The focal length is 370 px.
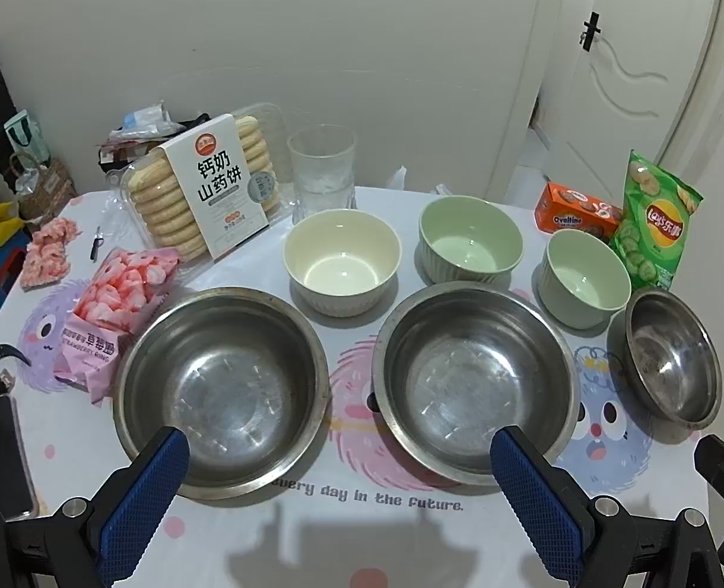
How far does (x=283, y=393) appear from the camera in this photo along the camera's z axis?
1.011ft

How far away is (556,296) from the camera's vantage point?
348 mm

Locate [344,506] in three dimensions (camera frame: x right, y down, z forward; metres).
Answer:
(-0.012, 0.168, 0.255)

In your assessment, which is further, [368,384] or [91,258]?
[91,258]

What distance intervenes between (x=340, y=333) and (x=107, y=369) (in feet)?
0.735

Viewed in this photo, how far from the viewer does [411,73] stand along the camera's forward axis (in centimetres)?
83.7

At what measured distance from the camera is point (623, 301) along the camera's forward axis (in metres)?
0.331

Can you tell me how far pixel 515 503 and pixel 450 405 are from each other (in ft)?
0.763

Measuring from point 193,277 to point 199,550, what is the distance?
11.31 inches

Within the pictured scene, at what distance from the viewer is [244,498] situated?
25.3cm

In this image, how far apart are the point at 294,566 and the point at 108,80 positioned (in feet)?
4.236

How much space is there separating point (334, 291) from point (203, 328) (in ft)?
0.456

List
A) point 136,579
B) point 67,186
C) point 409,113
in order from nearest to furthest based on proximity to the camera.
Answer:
point 136,579 < point 409,113 < point 67,186

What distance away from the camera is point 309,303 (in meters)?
0.372

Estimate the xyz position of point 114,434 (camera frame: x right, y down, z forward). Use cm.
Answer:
(-23.6, 13.0, 27.1)

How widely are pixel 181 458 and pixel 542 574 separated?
1.015 feet

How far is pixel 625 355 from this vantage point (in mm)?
314

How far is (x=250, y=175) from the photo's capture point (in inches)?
15.33

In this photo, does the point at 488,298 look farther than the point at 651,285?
No

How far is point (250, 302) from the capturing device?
12.27 inches

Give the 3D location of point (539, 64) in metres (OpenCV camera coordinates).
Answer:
(0.480, -0.623, 0.754)

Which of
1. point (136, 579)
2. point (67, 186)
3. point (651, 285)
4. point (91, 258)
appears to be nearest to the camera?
point (136, 579)

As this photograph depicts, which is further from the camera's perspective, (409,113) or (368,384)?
(409,113)
